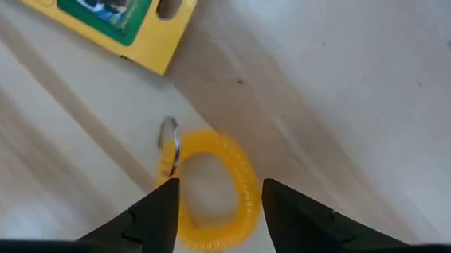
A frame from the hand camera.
Question: Approach-axis distance from fingertips to the crayon box at column 114, row 19, please.
Answer: 0.4 inches

Question: For alignment with the crayon box at column 114, row 19, what lateral step should the arm take?
(1) right by 1.6 inches (2) left by 1.6 inches
Answer: (2) left by 1.6 inches

Question: In the camera's picture, would you move the gripper up or down to point at the crayon box at column 114, row 19?
(1) down (2) up
Answer: (2) up

